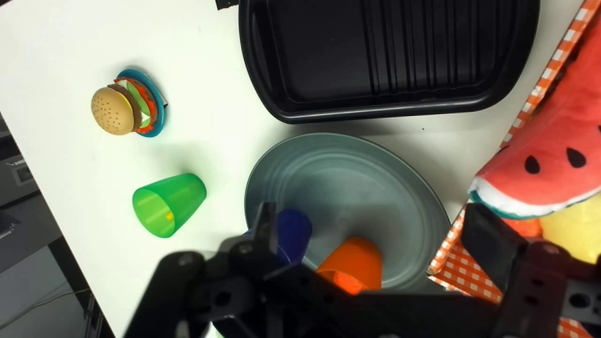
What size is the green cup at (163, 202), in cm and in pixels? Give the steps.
Real size ≈ 10.0 cm
Opposite edges: (142, 224), (192, 174)
Size in the image = √((192 - 142)² + (224 - 174)²) = 71 px
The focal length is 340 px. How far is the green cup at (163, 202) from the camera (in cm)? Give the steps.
Distance from the camera = focal length × real size / size in the image = 340 × 10.0 / 71 = 47.9 cm
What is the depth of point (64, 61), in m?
0.55
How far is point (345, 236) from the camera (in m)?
0.43
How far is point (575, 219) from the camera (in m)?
0.24
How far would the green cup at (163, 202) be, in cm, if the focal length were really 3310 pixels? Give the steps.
Distance from the camera = focal length × real size / size in the image = 3310 × 10.0 / 71 = 466.2 cm
